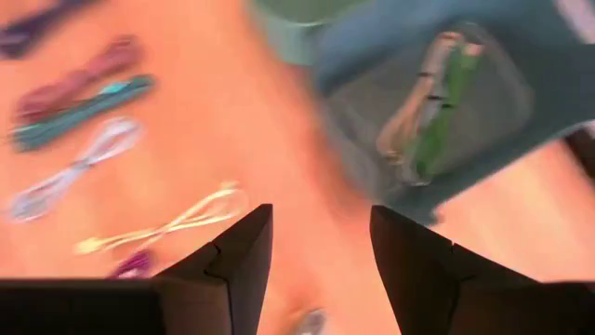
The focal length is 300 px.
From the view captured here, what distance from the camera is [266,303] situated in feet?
1.08

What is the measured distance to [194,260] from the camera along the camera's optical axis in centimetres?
6.5

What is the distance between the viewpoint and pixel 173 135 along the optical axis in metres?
0.35

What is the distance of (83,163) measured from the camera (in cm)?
34.4

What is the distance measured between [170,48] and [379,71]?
0.25 m

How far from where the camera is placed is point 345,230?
1.117 ft

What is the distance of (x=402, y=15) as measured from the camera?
11.87 inches

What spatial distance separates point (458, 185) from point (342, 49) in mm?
173

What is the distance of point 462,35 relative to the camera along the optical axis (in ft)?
1.17

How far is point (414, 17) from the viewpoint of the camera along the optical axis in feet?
1.06

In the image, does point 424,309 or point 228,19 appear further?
point 228,19

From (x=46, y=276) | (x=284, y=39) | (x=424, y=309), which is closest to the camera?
(x=424, y=309)

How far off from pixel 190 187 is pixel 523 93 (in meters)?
0.40

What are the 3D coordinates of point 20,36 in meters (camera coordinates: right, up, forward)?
(-0.323, 0.152, 0.353)

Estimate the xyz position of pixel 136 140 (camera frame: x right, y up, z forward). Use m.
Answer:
(-0.185, 0.030, 0.349)

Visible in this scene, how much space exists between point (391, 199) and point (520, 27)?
0.24 m

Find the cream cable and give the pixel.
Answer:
(167, 228)
